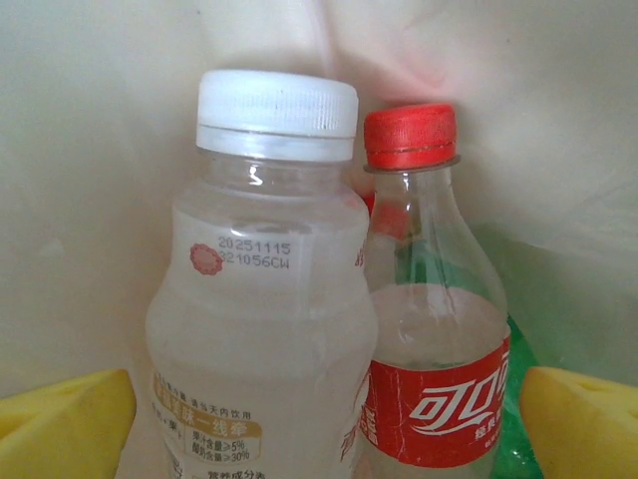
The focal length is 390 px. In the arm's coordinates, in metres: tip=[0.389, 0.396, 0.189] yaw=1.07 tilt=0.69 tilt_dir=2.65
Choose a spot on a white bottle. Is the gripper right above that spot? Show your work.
White bottle: at (262, 318)
Where the gripper would land: (326, 383)
Gap right in the picture ≈ -0.016 m
Gap up in the picture ≈ 0.016 m
Picture right, in the arm's axes = (cos(yaw), sin(yaw)) = (cos(1.07), sin(1.07)) = (0.480, 0.877)
Picture up, in the arm's axes = (-sin(yaw), cos(yaw)) = (-0.877, 0.480)
Move = gap right · picture right + gap up · picture up = -0.016 · (0.480, 0.877) + 0.016 · (-0.877, 0.480) = (-0.022, -0.006) m
Target = tip + move = (0.389, 0.396) + (-0.022, -0.006) = (0.367, 0.390) m
Length of the move = √((-0.022)² + (-0.006)²) = 0.023 m
Lined up (within 0.02 m)? 0.023 ≥ 0.02, so no
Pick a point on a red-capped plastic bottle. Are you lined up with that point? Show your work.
Red-capped plastic bottle: at (431, 419)
Where the gripper would land: (326, 383)
Gap right in the picture ≈ 0.035 m
Gap up in the picture ≈ -0.016 m
Picture right, in the arm's axes = (cos(yaw), sin(yaw)) = (cos(1.07), sin(1.07)) = (0.480, 0.877)
Picture up, in the arm's axes = (-sin(yaw), cos(yaw)) = (-0.877, 0.480)
Move = gap right · picture right + gap up · picture up = 0.035 · (0.480, 0.877) + (-0.016) · (-0.877, 0.480) = (0.031, 0.023) m
Target = tip + move = (0.389, 0.396) + (0.031, 0.023) = (0.420, 0.419) m
Length of the move = √(0.031² + 0.023²) = 0.039 m
Lined up (within 0.02 m)? 0.039 ≥ 0.02, so no
